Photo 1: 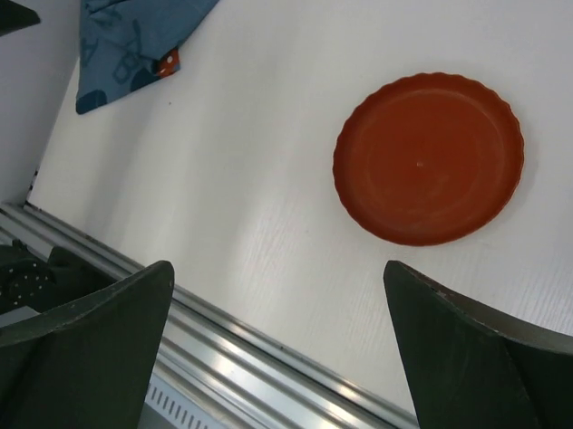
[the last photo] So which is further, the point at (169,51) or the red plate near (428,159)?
The point at (169,51)
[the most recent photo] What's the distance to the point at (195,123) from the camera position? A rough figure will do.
49 cm
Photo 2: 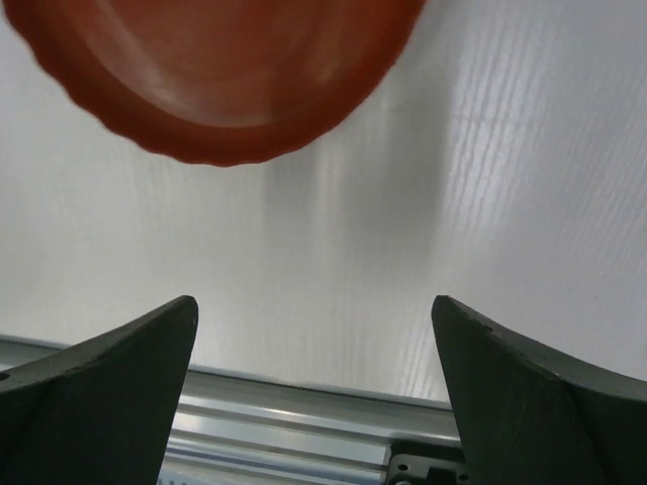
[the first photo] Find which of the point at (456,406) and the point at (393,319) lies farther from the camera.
The point at (393,319)
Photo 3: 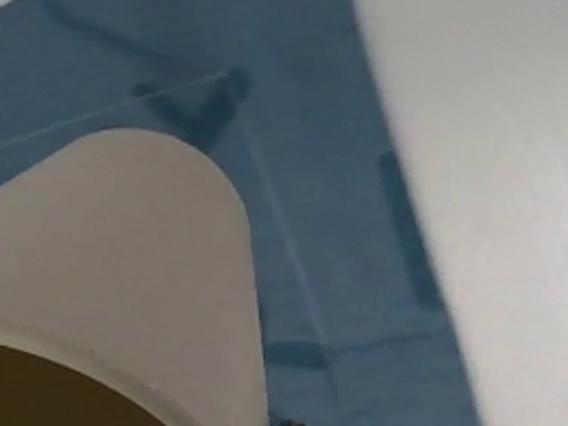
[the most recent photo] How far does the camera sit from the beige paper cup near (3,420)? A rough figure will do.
18 cm
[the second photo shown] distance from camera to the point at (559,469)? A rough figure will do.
7 cm
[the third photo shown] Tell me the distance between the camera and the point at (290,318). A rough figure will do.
33 cm
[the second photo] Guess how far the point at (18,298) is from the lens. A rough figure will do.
26 cm
